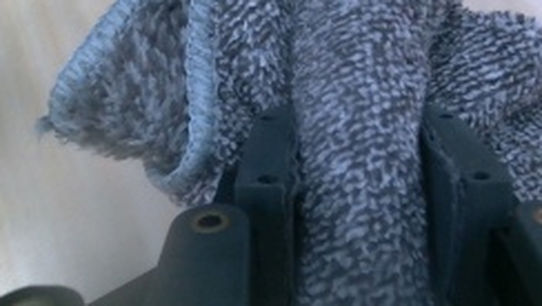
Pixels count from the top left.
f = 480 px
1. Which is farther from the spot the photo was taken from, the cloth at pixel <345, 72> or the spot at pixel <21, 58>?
The spot at pixel <21, 58>
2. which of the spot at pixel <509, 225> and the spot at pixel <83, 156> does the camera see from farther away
The spot at pixel <83, 156>
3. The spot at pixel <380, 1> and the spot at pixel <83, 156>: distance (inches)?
4.8 inches
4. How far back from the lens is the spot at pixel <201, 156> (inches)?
3.5 inches
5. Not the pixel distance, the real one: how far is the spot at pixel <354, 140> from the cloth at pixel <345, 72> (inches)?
0.5 inches
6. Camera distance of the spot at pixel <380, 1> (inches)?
3.3 inches
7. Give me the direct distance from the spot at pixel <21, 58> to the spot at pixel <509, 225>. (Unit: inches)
7.3 inches
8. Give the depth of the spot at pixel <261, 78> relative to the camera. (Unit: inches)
3.5 inches
